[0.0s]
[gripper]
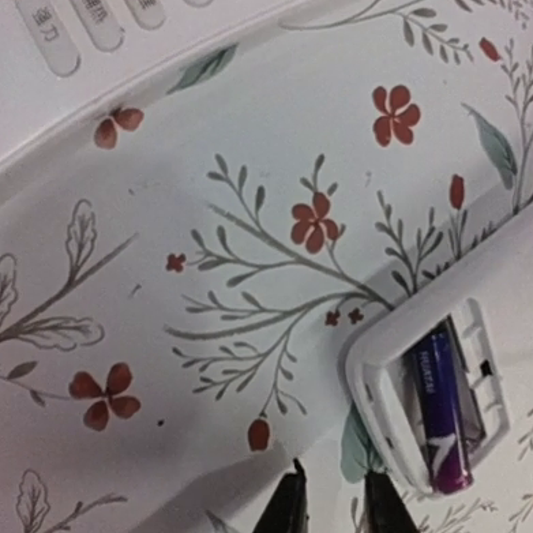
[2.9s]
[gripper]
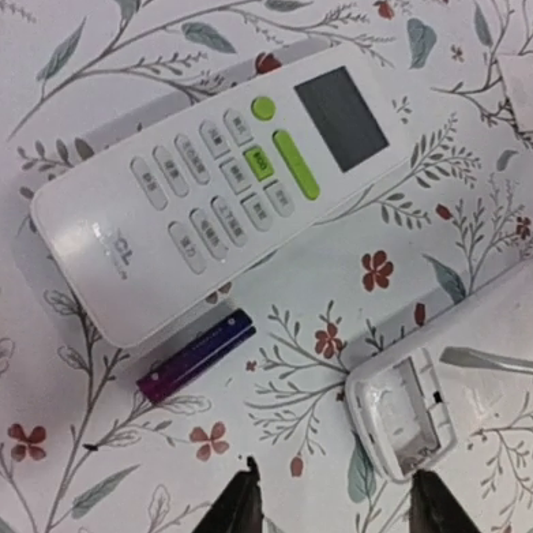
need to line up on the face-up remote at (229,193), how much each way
Left by 3.4 cm and up by 4.3 cm.

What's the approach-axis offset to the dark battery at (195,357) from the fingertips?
5.1 cm.

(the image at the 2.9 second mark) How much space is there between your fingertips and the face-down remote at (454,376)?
10.1 cm.

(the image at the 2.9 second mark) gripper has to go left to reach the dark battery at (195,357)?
Yes.

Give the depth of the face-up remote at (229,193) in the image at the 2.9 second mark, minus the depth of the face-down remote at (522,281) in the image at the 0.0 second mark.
2.5 cm.

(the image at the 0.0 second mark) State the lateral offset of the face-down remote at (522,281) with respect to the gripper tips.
Right by 5.0 cm.

